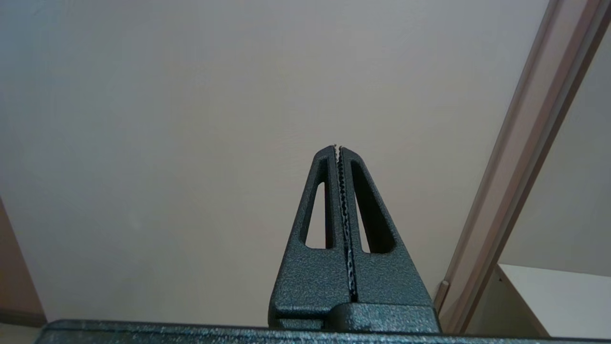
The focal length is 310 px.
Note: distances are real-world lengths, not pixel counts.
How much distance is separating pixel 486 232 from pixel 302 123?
40.2cm

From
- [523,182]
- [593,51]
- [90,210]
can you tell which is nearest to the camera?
[593,51]

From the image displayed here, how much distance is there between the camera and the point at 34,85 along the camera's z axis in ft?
1.700

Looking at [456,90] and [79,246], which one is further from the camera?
[79,246]

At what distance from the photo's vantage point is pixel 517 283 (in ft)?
1.807

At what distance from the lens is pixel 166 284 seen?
2.290ft

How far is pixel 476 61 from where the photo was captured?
46.6cm

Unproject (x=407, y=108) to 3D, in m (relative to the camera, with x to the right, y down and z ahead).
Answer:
(0.165, -0.106, 0.502)

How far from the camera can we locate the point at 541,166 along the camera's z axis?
1.630ft

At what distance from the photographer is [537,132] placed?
1.608ft

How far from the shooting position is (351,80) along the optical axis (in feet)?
1.601

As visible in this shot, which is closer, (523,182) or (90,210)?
(523,182)

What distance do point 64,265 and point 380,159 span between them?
0.733 m

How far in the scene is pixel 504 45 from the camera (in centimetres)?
45.5

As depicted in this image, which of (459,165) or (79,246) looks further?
(79,246)

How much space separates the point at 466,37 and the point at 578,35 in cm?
14.9

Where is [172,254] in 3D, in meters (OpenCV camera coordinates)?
(-0.290, 0.175, 0.658)

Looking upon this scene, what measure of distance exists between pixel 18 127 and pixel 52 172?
0.310 ft

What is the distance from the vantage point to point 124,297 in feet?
2.372

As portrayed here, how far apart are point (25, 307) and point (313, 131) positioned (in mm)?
956

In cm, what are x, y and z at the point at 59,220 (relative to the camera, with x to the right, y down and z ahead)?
(-51.9, 9.9, 63.6)

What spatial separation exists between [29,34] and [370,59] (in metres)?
0.542

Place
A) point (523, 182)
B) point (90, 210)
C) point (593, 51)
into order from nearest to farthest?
point (593, 51)
point (523, 182)
point (90, 210)
